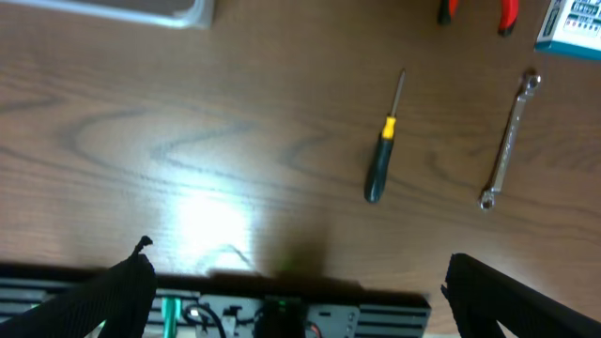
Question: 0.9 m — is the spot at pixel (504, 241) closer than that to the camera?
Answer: Yes

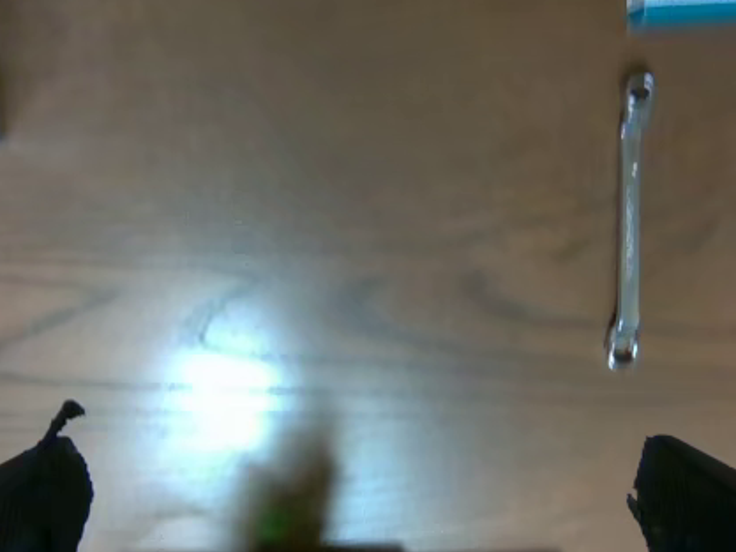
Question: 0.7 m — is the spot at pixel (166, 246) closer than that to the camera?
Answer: Yes

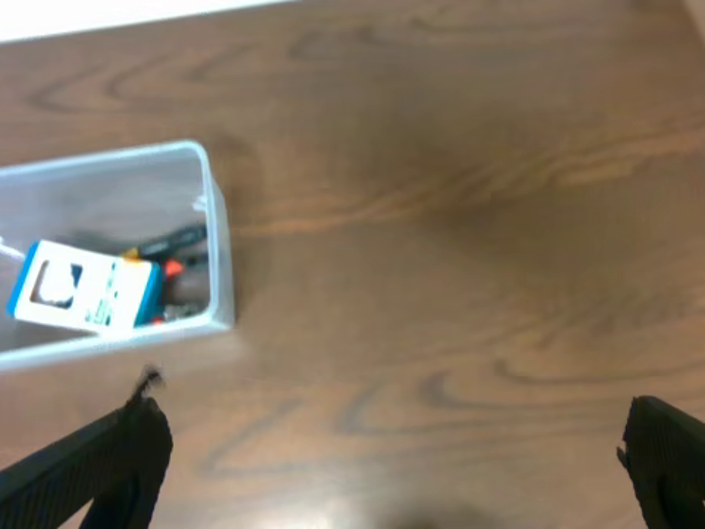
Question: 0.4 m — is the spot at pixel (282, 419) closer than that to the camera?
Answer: No

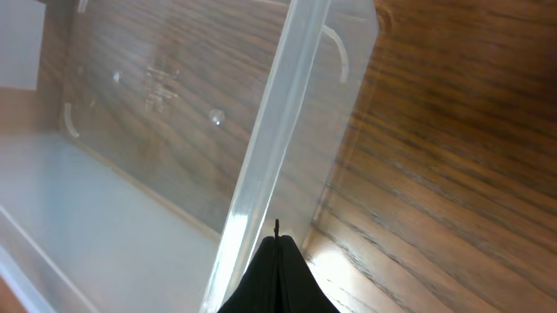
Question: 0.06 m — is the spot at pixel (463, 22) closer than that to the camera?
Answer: No

